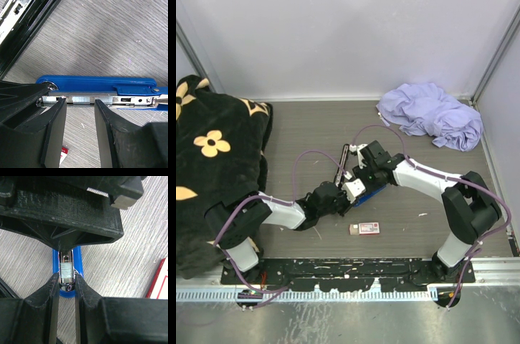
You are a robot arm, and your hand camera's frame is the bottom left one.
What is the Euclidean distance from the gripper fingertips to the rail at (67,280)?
It's 1.4 centimetres.
